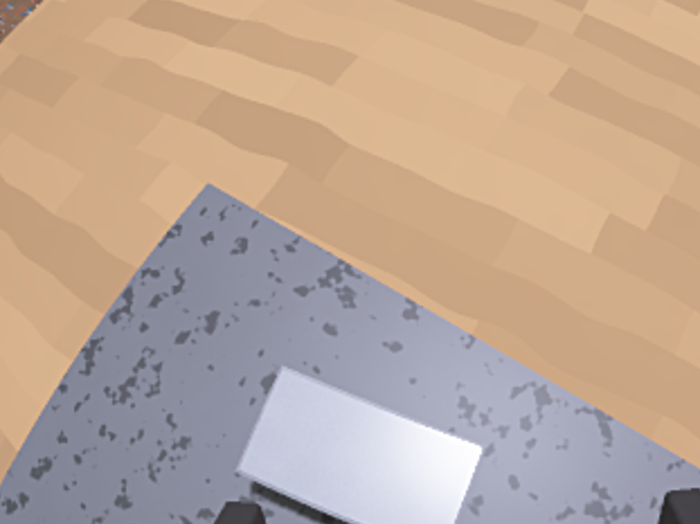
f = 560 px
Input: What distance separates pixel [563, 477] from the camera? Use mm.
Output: It's about 165 mm away.
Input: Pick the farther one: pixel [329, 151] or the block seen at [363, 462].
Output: Pixel [329, 151], by depth.
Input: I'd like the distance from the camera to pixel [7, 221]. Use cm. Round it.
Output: 25 cm or so.
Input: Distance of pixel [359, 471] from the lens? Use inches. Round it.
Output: I'd estimate 6 in.
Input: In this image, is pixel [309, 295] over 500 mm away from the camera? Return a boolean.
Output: False
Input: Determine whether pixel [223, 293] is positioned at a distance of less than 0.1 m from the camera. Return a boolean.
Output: False
